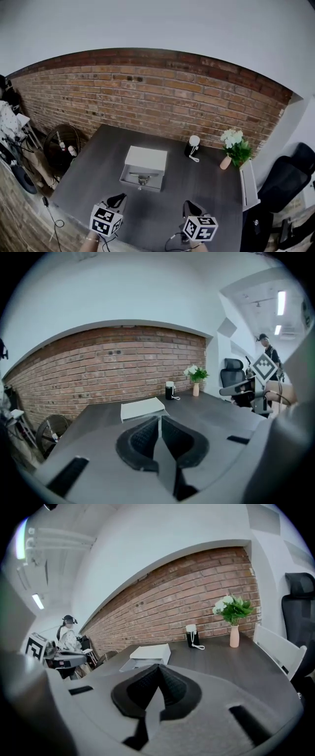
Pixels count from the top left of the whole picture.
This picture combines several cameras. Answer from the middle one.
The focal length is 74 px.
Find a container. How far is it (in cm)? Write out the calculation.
Location: (141, 409)
Edge pixels: (120, 413), (161, 402)
Apparent size = sqrt((161 - 120)^2 + (413 - 402)^2) = 42 px
Physical size: about 24.8 cm
Distance = focal length * physical size / apparent size = 74 * 24.8 / 42 = 43.7 cm
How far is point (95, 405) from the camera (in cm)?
53.4
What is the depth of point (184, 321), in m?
0.575
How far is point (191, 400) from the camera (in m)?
0.614
